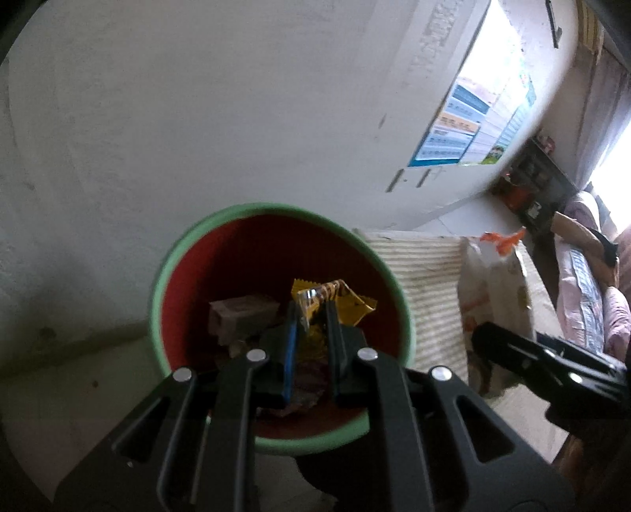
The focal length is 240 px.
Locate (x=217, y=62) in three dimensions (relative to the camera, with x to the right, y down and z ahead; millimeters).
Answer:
(-108, -208, 196)

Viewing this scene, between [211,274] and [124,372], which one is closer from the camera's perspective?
[211,274]

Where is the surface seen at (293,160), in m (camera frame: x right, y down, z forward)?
(-0.035, -0.150, 0.395)

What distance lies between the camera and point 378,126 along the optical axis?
1.409ft

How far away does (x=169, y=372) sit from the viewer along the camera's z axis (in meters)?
0.145

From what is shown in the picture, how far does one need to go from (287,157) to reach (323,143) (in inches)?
2.82

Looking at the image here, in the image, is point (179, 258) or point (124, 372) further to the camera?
point (124, 372)

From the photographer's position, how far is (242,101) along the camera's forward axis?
0.258 meters

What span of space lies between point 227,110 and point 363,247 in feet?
0.779

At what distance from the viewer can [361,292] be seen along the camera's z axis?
0.894 ft

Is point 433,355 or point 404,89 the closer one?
point 433,355

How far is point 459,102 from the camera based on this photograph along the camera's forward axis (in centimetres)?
49.0

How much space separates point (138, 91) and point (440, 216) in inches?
56.74

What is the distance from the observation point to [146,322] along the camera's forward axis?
49.6 cm

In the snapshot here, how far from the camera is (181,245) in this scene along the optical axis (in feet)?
0.686

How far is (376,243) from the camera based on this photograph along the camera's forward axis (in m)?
0.313

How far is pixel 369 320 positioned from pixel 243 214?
18.2cm

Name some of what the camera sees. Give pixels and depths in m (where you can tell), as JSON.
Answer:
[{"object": "yellow foil wrapper", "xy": [340, 303]}, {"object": "quilt", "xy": [592, 299]}, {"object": "printed poster", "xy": [469, 122], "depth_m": 0.607}, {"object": "window", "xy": [615, 158]}]
